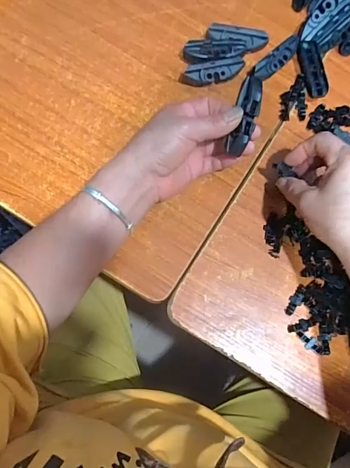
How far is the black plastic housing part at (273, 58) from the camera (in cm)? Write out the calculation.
Edges: (254, 74), (298, 36)
Real span: about 6.9 cm
Apparent span = sqrt((298 - 254)^2 + (74 - 36)^2) = 58 px
Focal length: about 370 px
Distance from the camera = focal length * real span / apparent span = 370 * 6.9 / 58 = 44.0 cm
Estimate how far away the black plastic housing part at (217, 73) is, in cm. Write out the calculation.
Edges: (181, 78), (244, 66)
Real span: about 7.4 cm
Apparent span = sqrt((244 - 181)^2 + (78 - 66)^2) = 64 px
Distance from the camera = focal length * real span / apparent span = 370 * 7.4 / 64 = 42.8 cm
